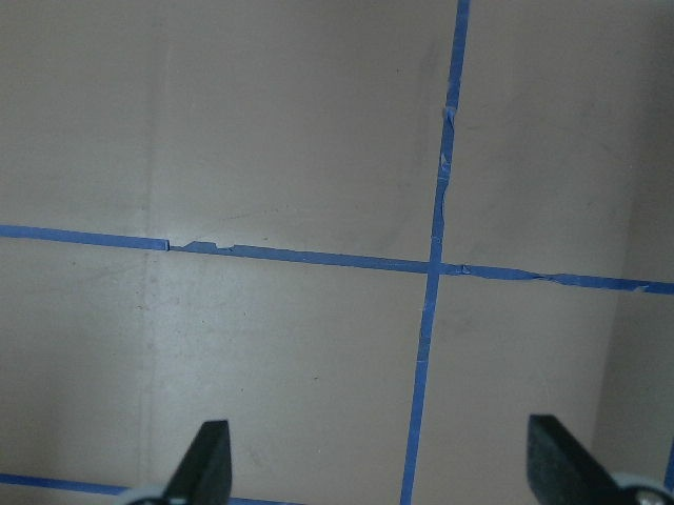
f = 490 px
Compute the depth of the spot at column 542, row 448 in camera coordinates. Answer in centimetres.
It's about 13 centimetres away.

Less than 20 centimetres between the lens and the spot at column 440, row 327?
no

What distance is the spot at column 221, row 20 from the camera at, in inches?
That's 16 inches.

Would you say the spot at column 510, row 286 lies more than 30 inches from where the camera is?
no

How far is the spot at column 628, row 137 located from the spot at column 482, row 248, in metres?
Approximately 0.15 metres.

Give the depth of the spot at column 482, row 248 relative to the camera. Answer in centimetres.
42 centimetres from the camera.

